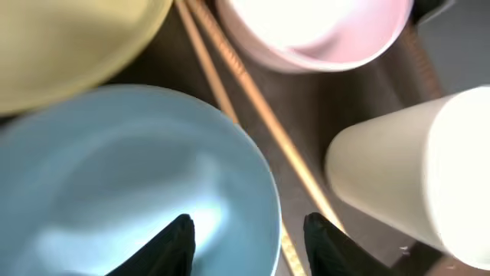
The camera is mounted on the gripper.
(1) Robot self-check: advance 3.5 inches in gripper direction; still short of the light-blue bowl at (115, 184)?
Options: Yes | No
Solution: No
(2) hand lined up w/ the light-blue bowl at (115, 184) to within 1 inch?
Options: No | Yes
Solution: No
